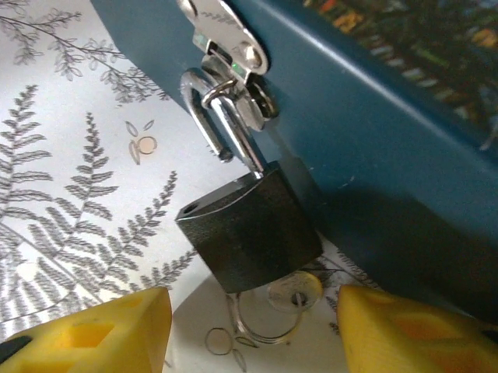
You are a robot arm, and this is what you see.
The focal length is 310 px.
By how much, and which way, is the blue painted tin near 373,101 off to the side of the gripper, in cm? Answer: 1.9cm right
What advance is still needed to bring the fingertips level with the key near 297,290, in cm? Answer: 0.5cm
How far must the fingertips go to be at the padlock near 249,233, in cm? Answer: 2.6cm
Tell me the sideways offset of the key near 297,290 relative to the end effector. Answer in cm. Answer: 1.4cm right
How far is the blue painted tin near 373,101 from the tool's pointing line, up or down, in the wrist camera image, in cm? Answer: 6.3cm up
